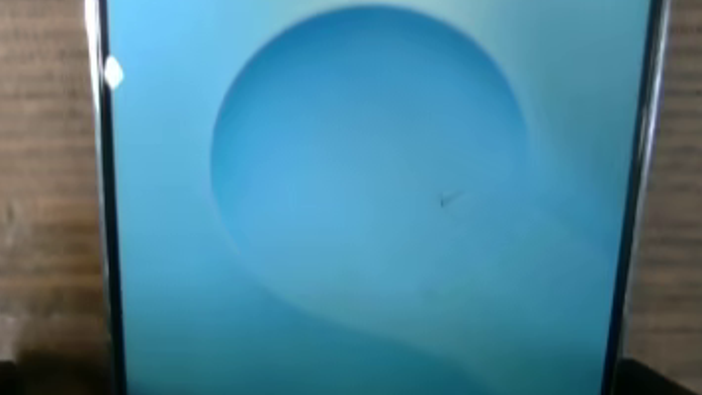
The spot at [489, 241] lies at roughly 8 cm from the camera.
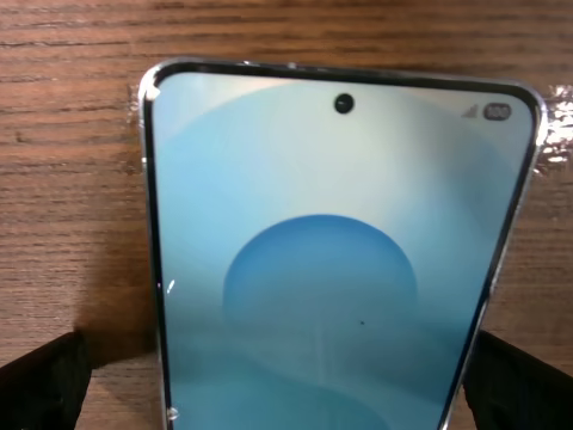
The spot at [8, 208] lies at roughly 8 cm from the camera.
